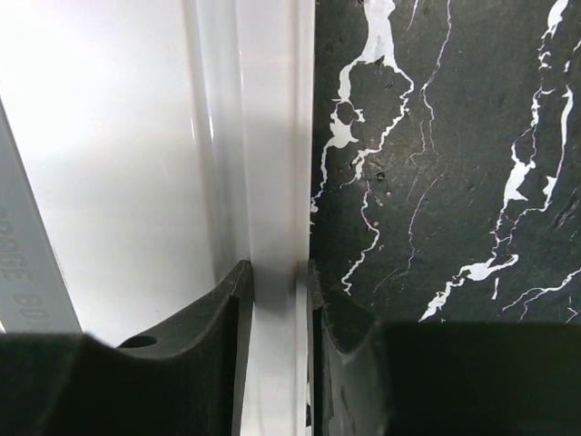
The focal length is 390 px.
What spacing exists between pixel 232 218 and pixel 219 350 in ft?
0.23

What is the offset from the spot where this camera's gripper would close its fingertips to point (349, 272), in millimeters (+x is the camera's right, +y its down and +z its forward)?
(28, 3, 10)

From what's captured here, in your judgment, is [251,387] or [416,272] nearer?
[416,272]

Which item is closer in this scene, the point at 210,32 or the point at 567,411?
the point at 567,411

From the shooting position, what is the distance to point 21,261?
156 mm

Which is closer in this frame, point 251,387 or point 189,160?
point 189,160

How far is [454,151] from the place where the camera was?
13.3 cm

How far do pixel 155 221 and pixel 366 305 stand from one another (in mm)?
93

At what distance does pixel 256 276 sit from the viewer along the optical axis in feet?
0.49

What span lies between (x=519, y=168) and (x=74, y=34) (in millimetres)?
150

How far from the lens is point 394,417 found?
0.03 m

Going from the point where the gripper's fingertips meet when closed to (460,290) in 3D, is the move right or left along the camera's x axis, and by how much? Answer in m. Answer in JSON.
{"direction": "right", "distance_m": 0.075}

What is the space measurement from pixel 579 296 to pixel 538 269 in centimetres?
2.5

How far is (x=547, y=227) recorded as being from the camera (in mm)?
146

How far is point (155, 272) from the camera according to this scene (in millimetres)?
159

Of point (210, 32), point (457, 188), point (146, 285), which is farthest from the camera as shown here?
point (146, 285)

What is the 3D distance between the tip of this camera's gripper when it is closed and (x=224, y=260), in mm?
23

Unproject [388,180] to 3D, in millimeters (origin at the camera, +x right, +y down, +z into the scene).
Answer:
(35, -13, 140)

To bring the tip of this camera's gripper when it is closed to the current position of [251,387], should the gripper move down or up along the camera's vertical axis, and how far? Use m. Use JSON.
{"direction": "down", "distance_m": 0.058}

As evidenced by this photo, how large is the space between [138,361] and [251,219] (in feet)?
0.33

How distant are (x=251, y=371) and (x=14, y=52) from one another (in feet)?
0.48

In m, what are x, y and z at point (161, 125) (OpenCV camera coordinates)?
(-0.043, -0.030, 0.131)

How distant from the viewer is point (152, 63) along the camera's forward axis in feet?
0.40

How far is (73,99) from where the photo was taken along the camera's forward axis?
0.416ft

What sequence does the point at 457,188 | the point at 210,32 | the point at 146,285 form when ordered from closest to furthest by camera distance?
1. the point at 210,32
2. the point at 457,188
3. the point at 146,285

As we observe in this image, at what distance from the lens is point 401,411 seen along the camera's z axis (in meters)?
0.03

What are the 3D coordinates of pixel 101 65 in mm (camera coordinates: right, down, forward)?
(-58, -47, 122)
